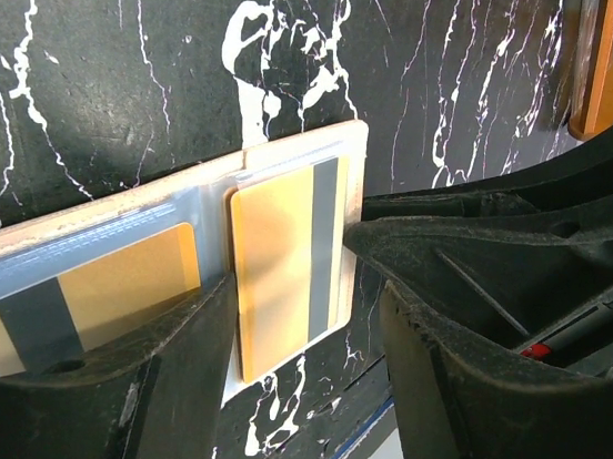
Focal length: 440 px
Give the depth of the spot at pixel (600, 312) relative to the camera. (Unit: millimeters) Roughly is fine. 151
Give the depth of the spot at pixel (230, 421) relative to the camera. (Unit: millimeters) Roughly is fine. 191
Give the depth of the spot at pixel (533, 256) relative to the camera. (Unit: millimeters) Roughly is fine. 156
